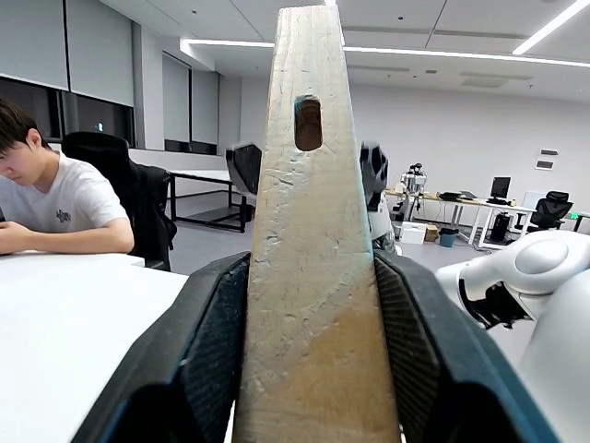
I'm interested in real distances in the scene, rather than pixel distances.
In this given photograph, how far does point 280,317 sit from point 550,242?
326 millimetres

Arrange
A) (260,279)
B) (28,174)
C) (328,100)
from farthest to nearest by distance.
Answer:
(28,174)
(328,100)
(260,279)

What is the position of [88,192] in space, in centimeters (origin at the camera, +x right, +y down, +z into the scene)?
(-71.4, -15.8, 93.0)

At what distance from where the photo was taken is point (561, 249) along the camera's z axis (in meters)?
0.27

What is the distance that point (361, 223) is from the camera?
8.8 centimetres

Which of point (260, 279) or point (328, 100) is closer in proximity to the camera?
point (260, 279)

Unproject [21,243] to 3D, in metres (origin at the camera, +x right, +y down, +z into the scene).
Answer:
(-0.770, 0.009, 0.757)

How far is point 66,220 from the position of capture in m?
0.95

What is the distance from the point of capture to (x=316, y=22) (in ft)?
0.44

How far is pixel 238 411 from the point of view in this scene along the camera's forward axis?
0.07 meters

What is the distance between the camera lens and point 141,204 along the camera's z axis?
3.788 feet

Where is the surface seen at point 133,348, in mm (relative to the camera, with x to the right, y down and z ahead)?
(-35, 22, 58)

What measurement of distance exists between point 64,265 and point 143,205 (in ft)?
1.49

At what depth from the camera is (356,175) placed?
0.315ft

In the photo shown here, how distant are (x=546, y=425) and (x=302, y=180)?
0.08 meters

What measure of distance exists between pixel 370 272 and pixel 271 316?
0.102 ft

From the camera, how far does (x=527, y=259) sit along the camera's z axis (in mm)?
287

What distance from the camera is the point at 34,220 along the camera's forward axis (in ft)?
3.10

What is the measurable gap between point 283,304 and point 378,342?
2.8cm

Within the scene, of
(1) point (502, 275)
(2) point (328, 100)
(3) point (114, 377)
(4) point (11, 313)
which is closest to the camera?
(3) point (114, 377)

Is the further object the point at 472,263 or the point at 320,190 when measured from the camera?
the point at 472,263

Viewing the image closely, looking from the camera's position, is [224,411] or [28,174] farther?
[28,174]

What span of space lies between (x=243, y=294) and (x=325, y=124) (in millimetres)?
69
